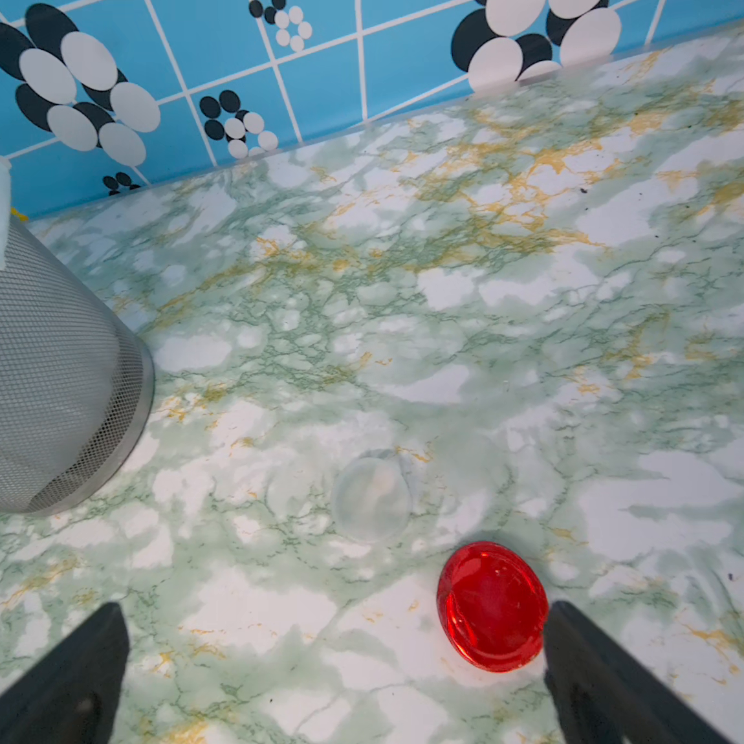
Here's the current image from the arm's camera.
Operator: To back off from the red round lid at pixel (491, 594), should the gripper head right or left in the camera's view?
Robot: left
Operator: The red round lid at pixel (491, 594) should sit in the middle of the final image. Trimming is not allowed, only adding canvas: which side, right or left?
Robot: right
